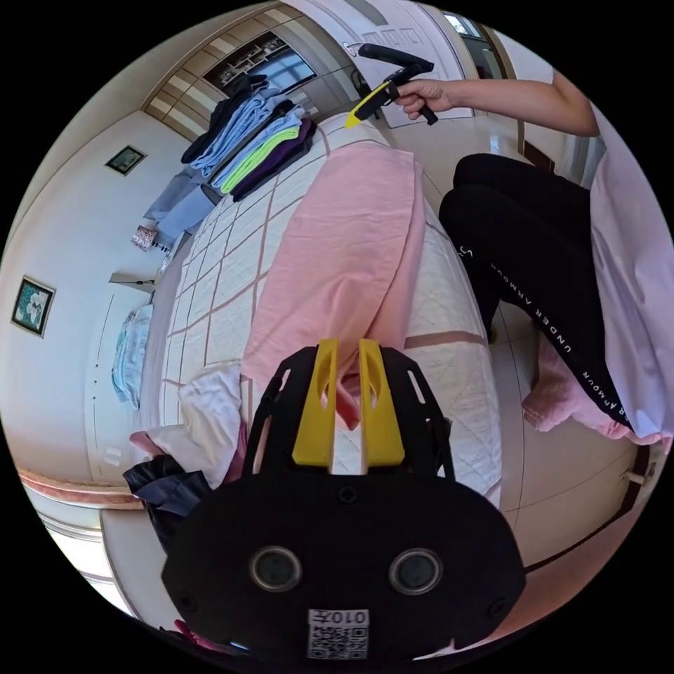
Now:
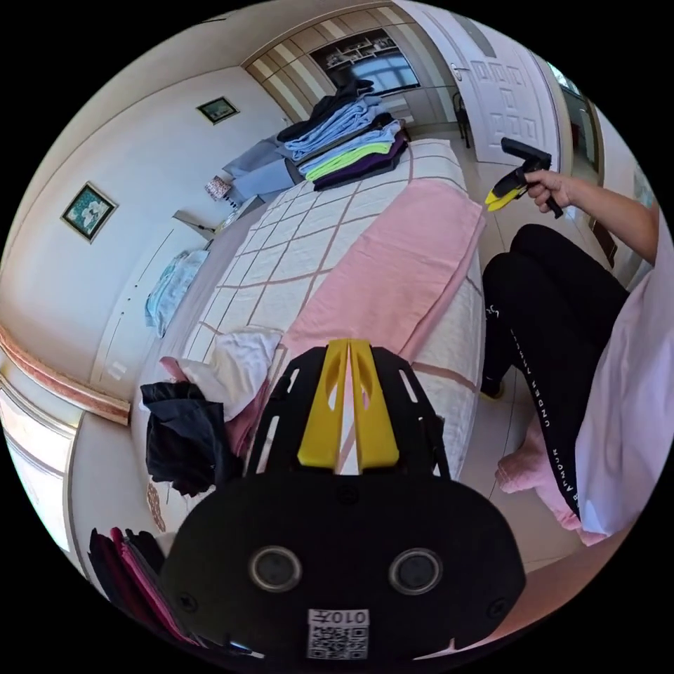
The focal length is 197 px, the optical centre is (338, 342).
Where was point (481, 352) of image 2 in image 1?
[473, 299]
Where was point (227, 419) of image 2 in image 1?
[215, 486]
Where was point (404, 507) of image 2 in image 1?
on the gripper
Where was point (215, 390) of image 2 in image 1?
[191, 455]
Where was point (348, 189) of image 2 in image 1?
[267, 186]
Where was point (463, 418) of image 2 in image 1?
[487, 380]
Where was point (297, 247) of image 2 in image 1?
[230, 262]
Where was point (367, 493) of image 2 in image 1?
on the gripper
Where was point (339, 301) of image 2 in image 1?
[289, 300]
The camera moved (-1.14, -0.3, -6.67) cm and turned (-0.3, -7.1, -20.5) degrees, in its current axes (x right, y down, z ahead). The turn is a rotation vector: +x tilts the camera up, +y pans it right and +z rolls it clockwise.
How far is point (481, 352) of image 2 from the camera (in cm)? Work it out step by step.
Match in image 1: (473, 299)
Lens distortion: too large to triangulate
Depth ≈ 27.2 cm
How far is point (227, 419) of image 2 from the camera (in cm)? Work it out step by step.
Match in image 1: (215, 486)
Lens distortion: too large to triangulate
Depth ≈ 27.4 cm
